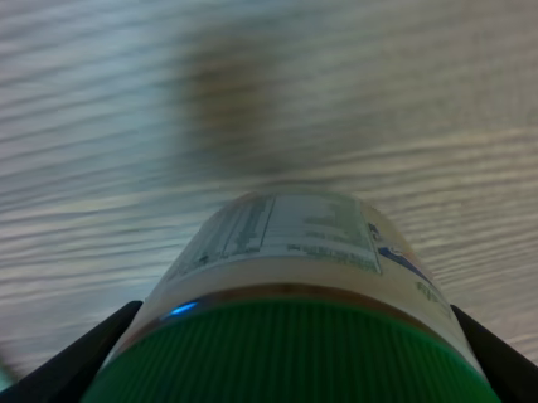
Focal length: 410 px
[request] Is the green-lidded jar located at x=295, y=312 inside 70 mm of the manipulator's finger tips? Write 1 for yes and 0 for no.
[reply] 1
